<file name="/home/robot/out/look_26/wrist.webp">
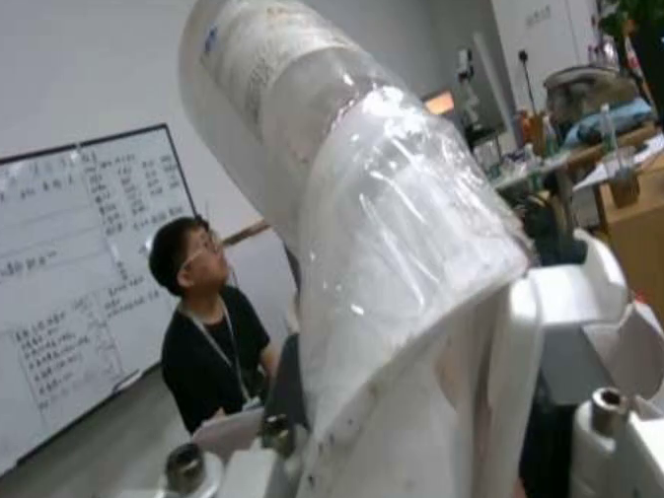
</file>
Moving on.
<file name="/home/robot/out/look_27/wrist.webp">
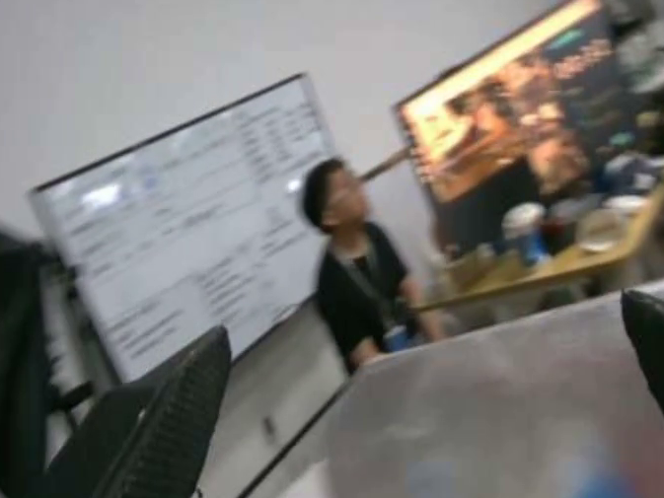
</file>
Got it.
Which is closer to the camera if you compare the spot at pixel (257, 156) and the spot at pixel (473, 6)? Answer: spot at pixel (257, 156)
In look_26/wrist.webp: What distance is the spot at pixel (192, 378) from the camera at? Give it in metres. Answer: 1.73
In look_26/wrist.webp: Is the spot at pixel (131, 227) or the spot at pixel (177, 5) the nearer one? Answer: spot at pixel (131, 227)
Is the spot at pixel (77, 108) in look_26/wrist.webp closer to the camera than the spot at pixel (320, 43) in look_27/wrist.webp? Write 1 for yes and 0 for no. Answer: 1
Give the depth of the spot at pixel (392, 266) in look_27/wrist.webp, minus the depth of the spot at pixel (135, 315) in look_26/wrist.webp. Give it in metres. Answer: -0.41
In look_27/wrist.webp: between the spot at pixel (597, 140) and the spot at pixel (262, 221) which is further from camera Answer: spot at pixel (262, 221)
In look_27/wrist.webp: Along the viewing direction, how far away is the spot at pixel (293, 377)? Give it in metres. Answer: 2.77
